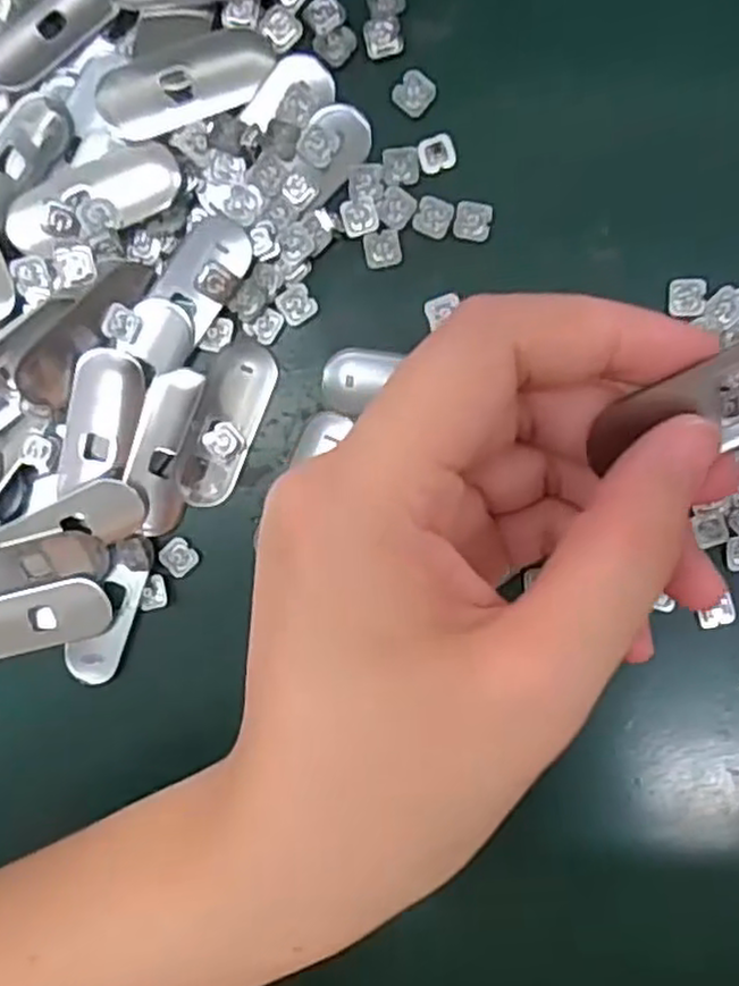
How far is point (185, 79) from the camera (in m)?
0.21
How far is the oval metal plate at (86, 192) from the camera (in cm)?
22.1
